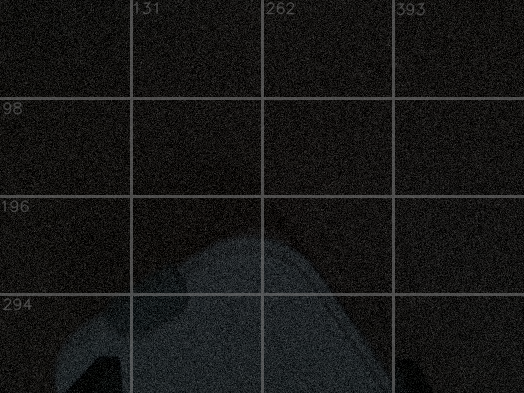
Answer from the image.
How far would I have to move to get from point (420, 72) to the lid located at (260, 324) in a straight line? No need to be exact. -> My estimate is 291 mm.
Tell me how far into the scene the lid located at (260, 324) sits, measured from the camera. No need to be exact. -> 343 mm or so.
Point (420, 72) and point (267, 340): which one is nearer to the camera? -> Should be point (267, 340).
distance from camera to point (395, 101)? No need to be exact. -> Estimated at 458 mm.
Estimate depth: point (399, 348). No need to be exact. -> About 506 mm from the camera.
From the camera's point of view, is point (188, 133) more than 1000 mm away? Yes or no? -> No
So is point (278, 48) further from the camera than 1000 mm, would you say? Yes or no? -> No
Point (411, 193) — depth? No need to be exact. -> 474 mm or so.
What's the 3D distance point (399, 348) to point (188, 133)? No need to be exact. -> I'd say 330 mm.
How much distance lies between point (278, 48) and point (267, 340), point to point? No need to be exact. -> About 277 mm, straight-line.
